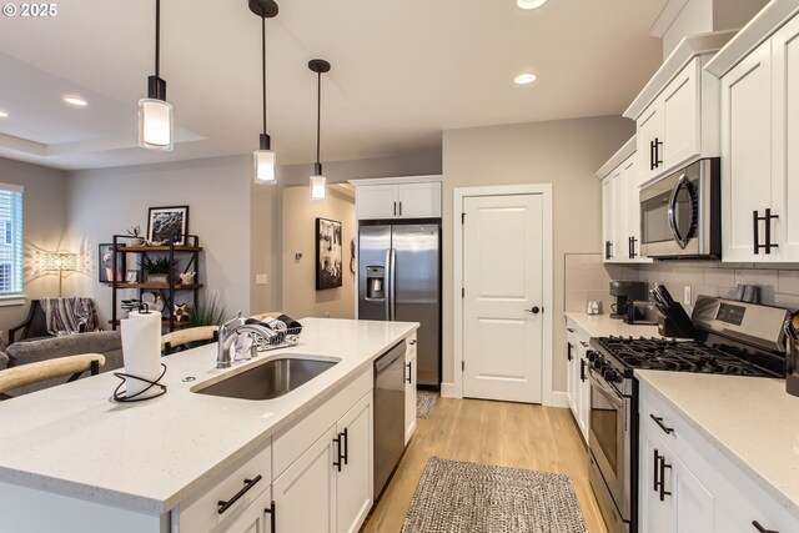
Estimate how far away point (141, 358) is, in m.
1.26
